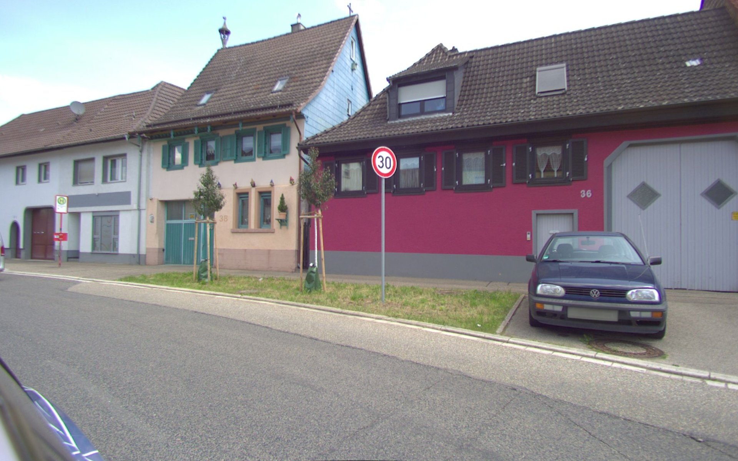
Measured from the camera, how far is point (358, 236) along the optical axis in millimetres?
13129

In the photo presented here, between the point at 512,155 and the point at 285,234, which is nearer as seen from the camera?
the point at 512,155

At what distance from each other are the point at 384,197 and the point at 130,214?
13146 mm

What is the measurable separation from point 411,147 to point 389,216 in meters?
2.26

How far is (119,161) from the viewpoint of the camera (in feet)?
63.1

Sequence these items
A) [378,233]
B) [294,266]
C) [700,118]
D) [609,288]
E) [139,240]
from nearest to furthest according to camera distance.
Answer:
1. [609,288]
2. [700,118]
3. [378,233]
4. [294,266]
5. [139,240]

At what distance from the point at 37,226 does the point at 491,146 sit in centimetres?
2538

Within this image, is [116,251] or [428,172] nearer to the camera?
[428,172]

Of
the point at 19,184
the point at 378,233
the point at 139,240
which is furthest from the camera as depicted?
the point at 19,184

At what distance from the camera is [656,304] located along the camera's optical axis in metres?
4.66

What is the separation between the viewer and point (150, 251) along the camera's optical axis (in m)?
17.8

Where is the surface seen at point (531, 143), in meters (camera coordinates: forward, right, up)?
(10.91, 4.79, 2.39)

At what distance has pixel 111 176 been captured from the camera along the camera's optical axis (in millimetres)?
19673

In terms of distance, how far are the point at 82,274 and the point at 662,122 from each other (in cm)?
1897

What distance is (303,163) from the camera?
1458cm

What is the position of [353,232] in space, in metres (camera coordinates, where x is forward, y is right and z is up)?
(13.23, -0.33, -0.11)

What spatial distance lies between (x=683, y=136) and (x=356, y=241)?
30.6 feet

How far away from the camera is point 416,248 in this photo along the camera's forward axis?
12250 mm

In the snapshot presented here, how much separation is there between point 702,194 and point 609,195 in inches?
76.7

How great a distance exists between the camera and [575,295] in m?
4.95

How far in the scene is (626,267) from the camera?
5.26 m

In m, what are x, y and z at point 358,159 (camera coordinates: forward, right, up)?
(13.31, -0.18, 2.34)

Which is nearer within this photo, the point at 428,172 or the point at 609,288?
the point at 609,288
